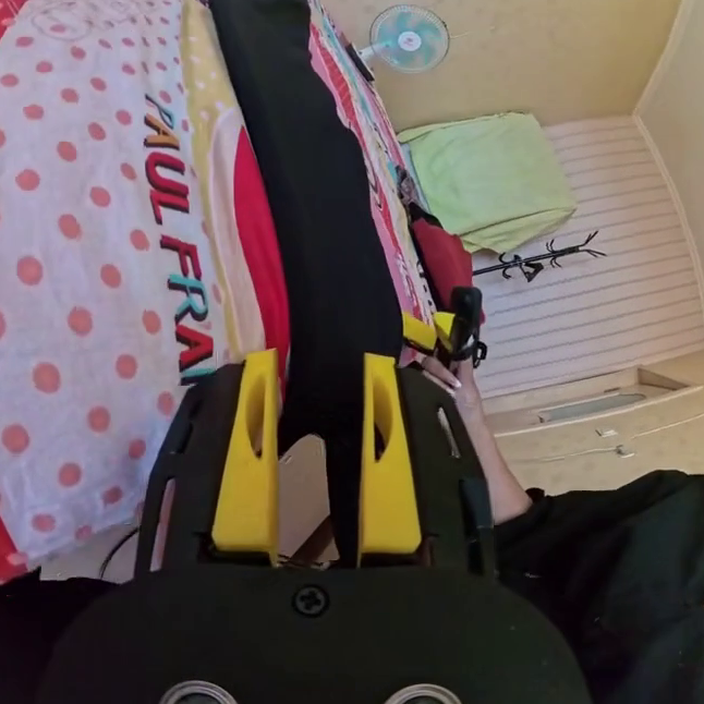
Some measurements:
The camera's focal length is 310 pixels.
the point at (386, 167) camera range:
70.0 cm
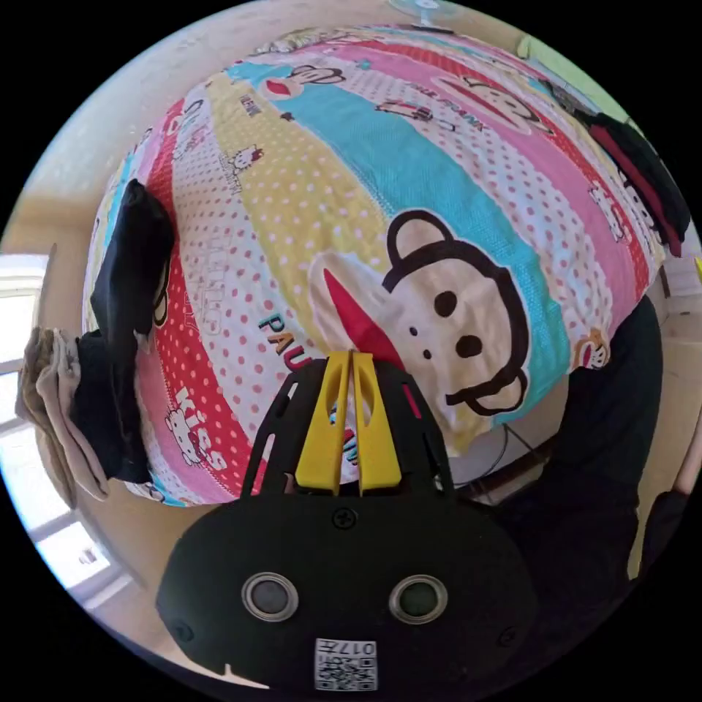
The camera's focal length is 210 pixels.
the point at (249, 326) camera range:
17.0 cm
